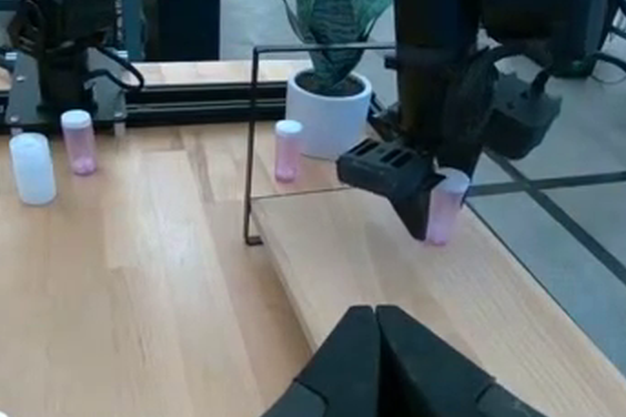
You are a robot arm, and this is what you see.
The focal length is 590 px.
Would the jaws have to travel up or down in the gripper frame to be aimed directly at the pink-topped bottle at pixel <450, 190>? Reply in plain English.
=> The gripper should go down.
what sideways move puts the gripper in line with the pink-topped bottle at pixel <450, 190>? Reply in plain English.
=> 4.0 in right or so.
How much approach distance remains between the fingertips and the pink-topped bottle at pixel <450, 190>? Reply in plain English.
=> I'd say 14.2 in.
